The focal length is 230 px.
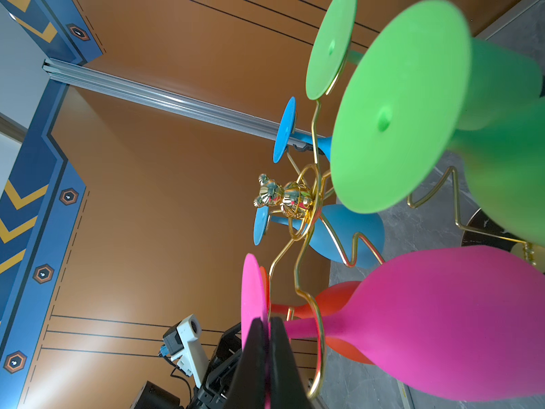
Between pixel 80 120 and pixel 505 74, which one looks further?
pixel 80 120

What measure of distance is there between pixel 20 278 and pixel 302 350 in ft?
2.621

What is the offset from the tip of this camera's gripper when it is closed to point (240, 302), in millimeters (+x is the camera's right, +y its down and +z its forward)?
(-99, 232, 614)

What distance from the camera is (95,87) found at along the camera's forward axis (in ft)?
2.244

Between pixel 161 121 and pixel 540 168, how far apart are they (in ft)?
2.705

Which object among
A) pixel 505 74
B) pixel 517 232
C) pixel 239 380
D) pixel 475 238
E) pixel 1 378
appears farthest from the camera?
pixel 1 378

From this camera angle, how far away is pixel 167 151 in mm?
723

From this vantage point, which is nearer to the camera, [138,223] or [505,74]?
[505,74]

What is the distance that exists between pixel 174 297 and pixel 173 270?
2.81 inches

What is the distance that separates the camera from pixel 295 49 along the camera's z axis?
0.503 m

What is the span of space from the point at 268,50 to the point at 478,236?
0.507m

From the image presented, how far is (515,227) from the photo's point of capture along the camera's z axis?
0.119 metres

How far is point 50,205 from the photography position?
2.040ft

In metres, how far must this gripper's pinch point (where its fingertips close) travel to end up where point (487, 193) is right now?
0.123

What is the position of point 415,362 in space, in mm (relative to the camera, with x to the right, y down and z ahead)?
(71, 73, 116)

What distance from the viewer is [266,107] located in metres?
0.717

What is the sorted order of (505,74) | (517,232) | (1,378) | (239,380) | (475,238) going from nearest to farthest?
(239,380) → (517,232) → (505,74) → (475,238) → (1,378)

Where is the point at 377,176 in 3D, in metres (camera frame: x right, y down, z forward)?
(0.042, -0.010, 0.092)

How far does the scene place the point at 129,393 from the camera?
61.3 cm

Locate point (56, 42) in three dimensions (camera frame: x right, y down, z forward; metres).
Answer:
(-0.567, -0.396, 0.583)

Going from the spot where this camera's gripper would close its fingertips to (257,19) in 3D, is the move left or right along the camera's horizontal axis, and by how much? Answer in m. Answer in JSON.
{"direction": "left", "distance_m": 0.030}

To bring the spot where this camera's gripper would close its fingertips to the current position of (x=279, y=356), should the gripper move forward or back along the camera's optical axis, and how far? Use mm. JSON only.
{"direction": "back", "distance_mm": 23}

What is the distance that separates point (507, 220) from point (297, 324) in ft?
0.390

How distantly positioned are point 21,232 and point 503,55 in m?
0.952

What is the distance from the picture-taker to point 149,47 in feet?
1.840

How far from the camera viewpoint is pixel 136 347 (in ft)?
2.071
